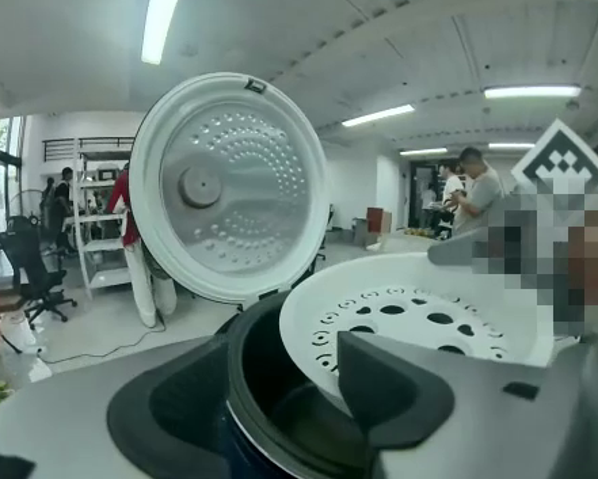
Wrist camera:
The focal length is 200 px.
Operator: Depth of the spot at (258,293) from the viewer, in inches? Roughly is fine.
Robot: Roughly 9 in from the viewpoint.
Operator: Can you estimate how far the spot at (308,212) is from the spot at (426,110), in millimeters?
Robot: About 4408 mm, straight-line.
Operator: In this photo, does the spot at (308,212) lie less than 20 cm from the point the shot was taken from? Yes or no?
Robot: No.
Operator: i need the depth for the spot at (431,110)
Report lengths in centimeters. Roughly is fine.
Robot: About 312 cm from the camera.
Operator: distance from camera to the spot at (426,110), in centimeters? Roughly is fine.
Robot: The depth is 315 cm.
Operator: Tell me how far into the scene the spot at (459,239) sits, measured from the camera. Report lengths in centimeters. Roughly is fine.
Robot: 16 cm.
